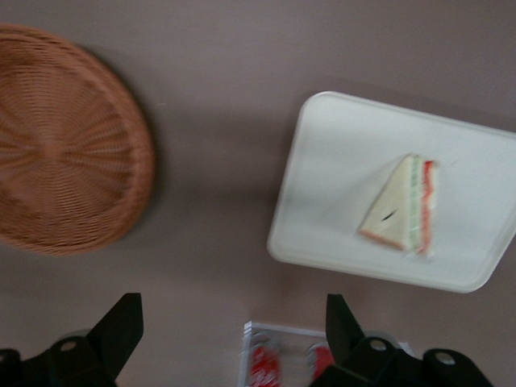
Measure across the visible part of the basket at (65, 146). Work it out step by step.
Real size ≈ 26.7 cm
Edge pixels: (78, 47), (78, 252)
Size in the image = 252 − 47 = 205 px
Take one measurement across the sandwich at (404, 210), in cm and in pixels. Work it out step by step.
Real size ≈ 13.2 cm
Edge pixels: (392, 245), (423, 157)
Size in the image = √((423 − 392)² + (245 − 157)²) = 93 px
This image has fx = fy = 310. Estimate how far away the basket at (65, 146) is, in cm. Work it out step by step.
Distance from the camera = focal length × real size ÷ size in the image = 310 × 26.7 ÷ 205 = 40.4 cm
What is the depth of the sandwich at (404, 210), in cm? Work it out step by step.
Distance from the camera = focal length × real size ÷ size in the image = 310 × 13.2 ÷ 93 = 44.0 cm
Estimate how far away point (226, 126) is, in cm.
43.2
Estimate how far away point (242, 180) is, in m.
0.461
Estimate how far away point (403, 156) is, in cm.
44.6
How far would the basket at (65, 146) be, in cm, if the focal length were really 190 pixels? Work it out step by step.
Distance from the camera = focal length × real size ÷ size in the image = 190 × 26.7 ÷ 205 = 24.7 cm
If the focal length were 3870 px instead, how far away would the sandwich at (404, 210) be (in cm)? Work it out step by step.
Distance from the camera = focal length × real size ÷ size in the image = 3870 × 13.2 ÷ 93 = 549.3 cm
